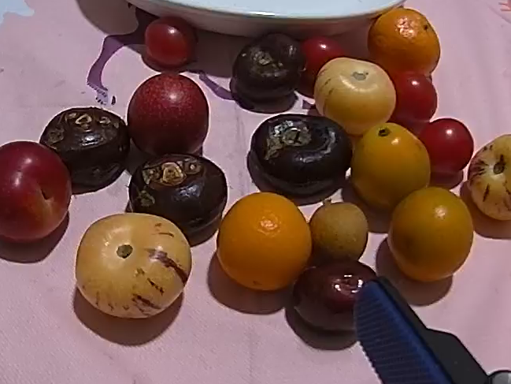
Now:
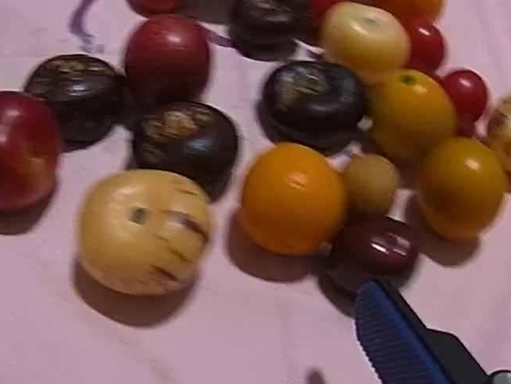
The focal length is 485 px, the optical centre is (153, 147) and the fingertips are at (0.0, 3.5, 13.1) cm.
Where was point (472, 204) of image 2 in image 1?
[437, 249]
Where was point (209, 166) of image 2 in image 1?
[195, 211]
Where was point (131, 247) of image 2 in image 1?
[116, 277]
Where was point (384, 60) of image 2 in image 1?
[368, 113]
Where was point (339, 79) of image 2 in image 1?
[323, 132]
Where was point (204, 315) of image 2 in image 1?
[180, 338]
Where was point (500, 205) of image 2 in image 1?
[469, 250]
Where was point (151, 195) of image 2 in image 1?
[135, 235]
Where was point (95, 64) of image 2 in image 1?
[105, 117]
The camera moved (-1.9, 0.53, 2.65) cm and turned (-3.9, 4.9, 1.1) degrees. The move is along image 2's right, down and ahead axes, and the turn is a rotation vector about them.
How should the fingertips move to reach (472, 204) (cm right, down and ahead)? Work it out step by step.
Match in image 1: (437, 249)
Lens distortion: too large to triangulate
Depth: about 14.2 cm
Right of the camera: about 11.2 cm
Down from the camera: about 2.0 cm
Offset = (right, down, depth) - fingertips = (11.2, 2.0, 14.2) - (0.0, 3.5, 13.1) = (11.2, -1.5, 1.1) cm
Between the fingers? no
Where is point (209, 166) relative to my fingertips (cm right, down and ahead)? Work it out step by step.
Match in image 1: (195, 211)
Lens distortion: small
With the camera's turn undone = (195, 211) rotated by (3.9, -4.9, -1.1) degrees = (154, 177)
Disparity in x = 154 - 209 = -55 px
Pixels from centre = 154 - 153 = 1 px
Depth = (focal length * move right - pixels from centre * move ahead) / disparity = (485 * (-1.9) - 1 * 2.65) / (-55) = (-921.5 - 2.65) / (-55) = -924.15 / (-55) = 16.8 cm
Right of the camera = (x - centre x) * depth / focal length = (209 - 153) * 16.8 / 485 = 1.9 cm
Down from the camera = (y - centre y) * depth / focal length = (166 - 147) * 16.8 / 485 = 0.7 cm
Offset = (right, down, depth) - fingertips = (1.9, 0.7, 16.8) - (0.0, 3.5, 13.1) = (1.9, -2.8, 3.7) cm
Between the fingers? no
